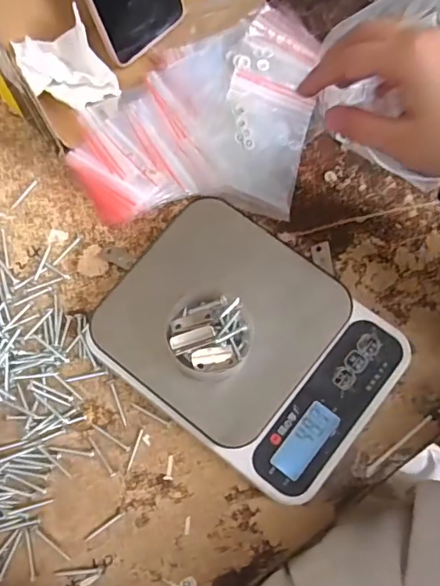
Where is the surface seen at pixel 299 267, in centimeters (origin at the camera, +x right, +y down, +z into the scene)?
(5.2, -1.4, 35.3)

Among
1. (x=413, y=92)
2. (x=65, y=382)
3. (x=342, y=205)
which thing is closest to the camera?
(x=413, y=92)

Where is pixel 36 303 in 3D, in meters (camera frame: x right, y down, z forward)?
(-0.142, 0.010, 0.370)

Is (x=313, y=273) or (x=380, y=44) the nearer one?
(x=380, y=44)

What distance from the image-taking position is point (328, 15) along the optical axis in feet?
1.58

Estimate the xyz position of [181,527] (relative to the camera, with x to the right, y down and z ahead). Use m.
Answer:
(-0.028, 0.163, 0.322)

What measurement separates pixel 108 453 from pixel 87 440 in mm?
18

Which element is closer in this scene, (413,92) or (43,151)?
(413,92)

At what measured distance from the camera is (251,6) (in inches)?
18.52

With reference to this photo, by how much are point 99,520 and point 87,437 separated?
0.191ft

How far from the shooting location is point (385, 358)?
1.159 feet

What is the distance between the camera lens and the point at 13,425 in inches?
13.41

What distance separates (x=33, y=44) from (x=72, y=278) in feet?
0.62

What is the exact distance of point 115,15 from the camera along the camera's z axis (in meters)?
0.59

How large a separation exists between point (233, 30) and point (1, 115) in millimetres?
208

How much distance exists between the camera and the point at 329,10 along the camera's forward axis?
0.48m

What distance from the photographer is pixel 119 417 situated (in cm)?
34.5

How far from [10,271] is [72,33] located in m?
0.20

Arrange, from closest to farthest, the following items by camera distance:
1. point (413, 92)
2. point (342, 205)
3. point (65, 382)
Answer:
point (413, 92)
point (65, 382)
point (342, 205)

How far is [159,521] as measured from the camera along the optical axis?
1.056 feet

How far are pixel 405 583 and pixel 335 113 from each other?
0.908 feet

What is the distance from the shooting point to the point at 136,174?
0.39m
